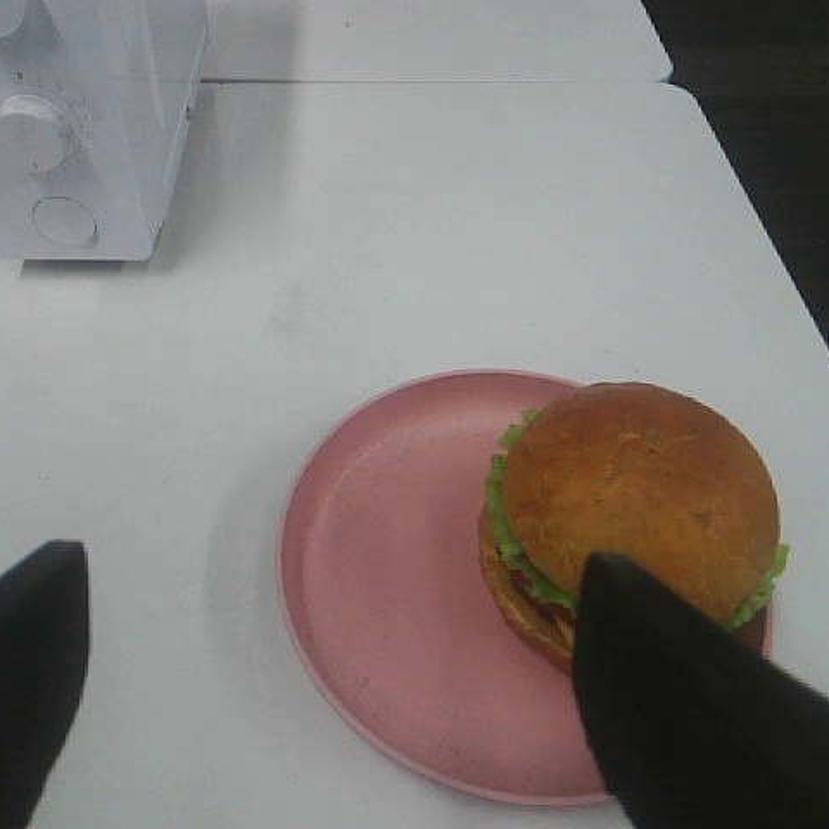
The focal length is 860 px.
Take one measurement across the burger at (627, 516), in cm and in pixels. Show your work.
True span ≈ 11.7 cm
Edges: (482, 549), (772, 484)
Span in the image = √((772 - 482)² + (549 - 484)²) = 297 px
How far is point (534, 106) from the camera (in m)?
0.67
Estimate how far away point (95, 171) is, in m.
0.48
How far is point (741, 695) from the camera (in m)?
0.09
